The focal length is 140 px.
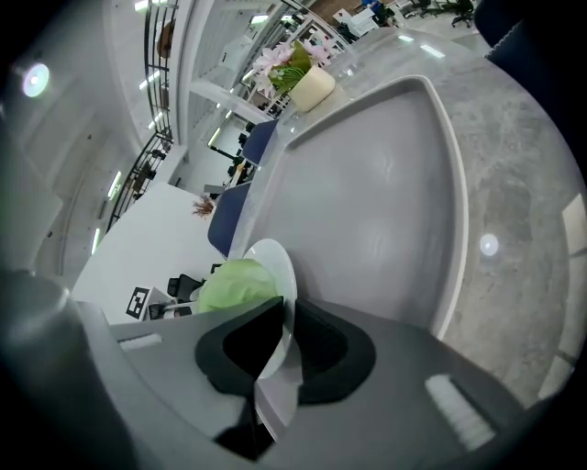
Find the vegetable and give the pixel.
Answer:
(237,282)

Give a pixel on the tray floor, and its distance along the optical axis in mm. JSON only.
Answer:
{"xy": [367, 201], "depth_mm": 108}

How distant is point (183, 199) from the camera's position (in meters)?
2.441

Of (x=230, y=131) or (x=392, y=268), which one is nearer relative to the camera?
(x=392, y=268)

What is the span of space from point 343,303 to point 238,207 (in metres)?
0.618

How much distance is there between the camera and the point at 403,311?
64mm

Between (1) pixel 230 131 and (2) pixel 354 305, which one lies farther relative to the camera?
(1) pixel 230 131

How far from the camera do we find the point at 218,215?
0.626 meters

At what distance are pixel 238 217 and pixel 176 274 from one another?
267.5 centimetres

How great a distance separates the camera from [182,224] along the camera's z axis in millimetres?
2370

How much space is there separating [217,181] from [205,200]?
4.237 metres

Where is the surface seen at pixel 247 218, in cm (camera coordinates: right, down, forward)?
(-13.8, -4.2, 43.0)

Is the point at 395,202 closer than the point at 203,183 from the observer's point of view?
Yes

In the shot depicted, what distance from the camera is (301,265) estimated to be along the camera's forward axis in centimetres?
15.1

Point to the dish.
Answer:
[275, 273]

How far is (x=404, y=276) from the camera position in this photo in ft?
0.233

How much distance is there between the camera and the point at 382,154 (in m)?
0.102

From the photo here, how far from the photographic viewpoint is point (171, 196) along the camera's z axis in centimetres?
230.9

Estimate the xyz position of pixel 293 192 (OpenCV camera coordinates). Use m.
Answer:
(0.005, -0.062, 0.211)

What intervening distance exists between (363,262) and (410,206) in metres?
0.053
